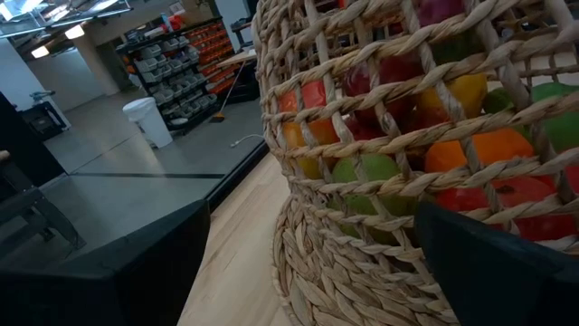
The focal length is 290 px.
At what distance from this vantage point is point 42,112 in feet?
16.159

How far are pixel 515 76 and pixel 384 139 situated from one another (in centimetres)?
5.9

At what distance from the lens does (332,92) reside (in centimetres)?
16.0

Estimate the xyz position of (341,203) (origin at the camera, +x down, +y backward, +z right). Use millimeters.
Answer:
(23, -182, 31)

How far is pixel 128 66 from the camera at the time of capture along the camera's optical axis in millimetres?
3748

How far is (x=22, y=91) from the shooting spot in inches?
187.73

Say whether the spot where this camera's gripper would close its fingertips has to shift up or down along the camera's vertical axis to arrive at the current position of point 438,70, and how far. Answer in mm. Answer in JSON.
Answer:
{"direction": "up", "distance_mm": 61}

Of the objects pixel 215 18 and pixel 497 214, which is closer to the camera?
pixel 497 214

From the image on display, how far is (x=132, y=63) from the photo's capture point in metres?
3.701

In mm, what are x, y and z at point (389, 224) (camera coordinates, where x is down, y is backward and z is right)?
(33, -164, 55)

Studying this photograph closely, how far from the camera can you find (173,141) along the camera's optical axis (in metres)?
4.016

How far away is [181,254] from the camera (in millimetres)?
82

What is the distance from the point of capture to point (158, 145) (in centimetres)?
388.8

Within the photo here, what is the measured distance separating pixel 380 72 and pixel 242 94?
4588 millimetres

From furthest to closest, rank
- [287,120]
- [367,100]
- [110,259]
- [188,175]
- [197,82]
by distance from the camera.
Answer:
[197,82]
[188,175]
[287,120]
[367,100]
[110,259]

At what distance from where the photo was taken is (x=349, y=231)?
0.201m

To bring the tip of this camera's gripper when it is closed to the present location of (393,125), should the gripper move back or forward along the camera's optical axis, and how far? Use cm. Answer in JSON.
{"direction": "forward", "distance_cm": 3.2}

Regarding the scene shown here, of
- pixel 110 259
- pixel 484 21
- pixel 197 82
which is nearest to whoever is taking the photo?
pixel 110 259

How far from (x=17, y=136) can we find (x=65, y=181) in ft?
2.508

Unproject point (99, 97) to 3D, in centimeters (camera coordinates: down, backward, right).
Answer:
(-129.0, -547.6, -362.1)

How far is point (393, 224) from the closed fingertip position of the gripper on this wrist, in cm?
7.1

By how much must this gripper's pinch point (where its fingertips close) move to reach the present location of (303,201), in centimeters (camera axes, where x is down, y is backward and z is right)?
(0.9, -11.8, -0.1)

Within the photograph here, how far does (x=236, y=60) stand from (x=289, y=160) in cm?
285.7

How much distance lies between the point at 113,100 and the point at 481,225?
6.436 metres

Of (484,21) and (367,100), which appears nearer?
(484,21)

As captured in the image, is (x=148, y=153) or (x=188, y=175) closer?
(x=188, y=175)

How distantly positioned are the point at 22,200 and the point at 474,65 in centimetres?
279.1
